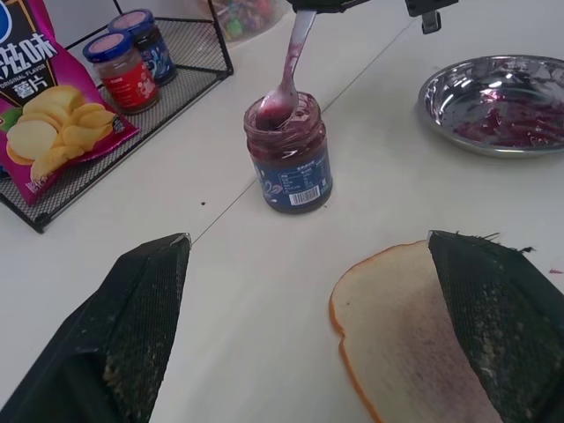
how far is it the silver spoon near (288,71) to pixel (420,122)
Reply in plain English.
About 148mm apart.

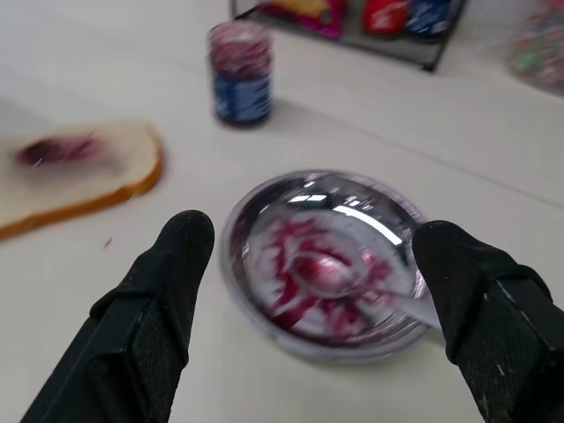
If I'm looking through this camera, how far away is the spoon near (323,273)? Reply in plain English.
Depth: 221mm.

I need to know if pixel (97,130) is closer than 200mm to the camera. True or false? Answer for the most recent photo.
false

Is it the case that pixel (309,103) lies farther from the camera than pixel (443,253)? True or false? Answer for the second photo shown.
true

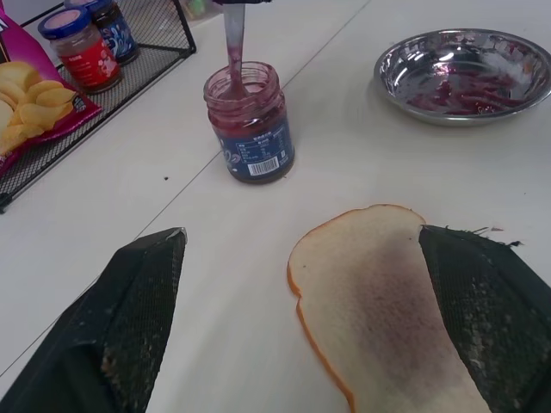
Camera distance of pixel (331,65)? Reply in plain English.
I'd say 366mm.

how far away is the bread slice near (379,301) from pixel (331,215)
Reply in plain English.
Approximately 75mm.

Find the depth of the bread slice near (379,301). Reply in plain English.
About 185mm from the camera.

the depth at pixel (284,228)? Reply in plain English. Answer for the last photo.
243mm.

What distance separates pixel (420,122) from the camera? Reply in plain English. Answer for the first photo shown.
Close to 316mm.

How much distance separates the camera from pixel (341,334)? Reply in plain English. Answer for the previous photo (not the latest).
188mm.

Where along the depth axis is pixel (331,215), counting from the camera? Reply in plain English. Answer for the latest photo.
Maybe 242mm.

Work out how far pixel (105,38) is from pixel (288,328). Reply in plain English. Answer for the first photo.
Looks like 388mm.

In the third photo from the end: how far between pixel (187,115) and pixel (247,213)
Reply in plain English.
Roughly 185mm.

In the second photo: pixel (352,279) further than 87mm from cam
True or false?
true

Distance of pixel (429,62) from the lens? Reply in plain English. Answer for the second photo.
428mm, roughly.

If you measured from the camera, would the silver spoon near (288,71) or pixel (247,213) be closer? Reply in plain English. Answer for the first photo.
Looks like the silver spoon near (288,71).

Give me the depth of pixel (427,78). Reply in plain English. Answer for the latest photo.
About 315mm.

